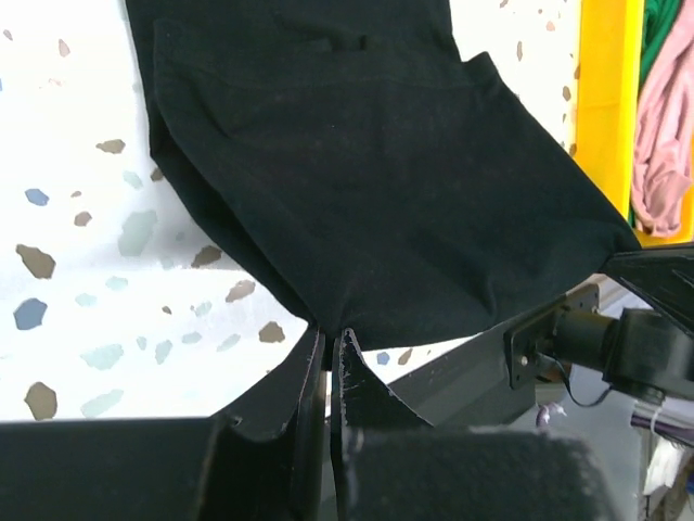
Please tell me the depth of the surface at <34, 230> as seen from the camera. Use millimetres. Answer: Around 199 mm.
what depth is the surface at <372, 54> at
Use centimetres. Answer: Looks like 28.8 cm.
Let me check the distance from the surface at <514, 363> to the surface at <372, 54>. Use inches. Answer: They're about 13.4 in apart.
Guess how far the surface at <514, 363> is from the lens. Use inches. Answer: It's 17.9 in away.
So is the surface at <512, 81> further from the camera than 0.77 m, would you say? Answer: No
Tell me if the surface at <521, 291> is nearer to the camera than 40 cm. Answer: Yes
